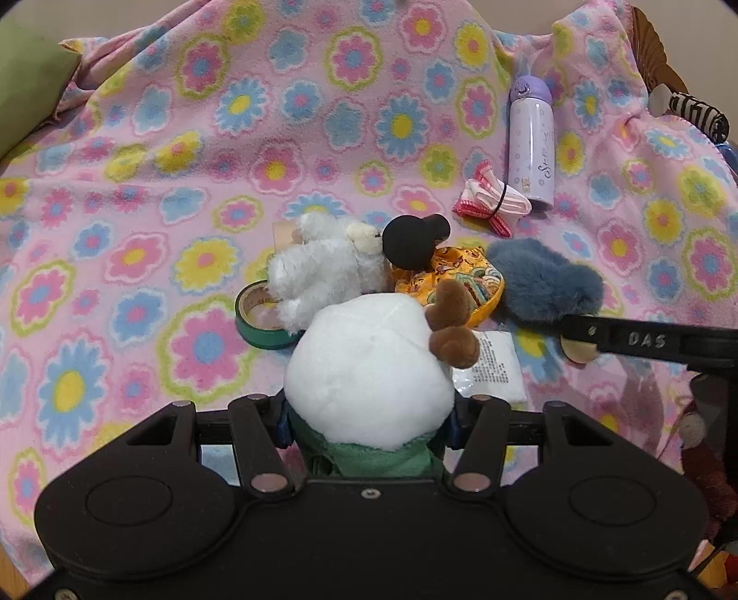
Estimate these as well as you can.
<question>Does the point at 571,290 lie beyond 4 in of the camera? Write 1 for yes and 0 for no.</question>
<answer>1</answer>
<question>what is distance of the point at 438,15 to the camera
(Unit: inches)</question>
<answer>12.2</answer>
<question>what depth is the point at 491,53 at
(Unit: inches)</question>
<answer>13.6</answer>
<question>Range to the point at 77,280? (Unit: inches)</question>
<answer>8.0</answer>
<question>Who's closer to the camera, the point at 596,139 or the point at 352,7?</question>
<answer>point at 352,7</answer>
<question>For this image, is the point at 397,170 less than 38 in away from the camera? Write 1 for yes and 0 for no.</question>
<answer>1</answer>
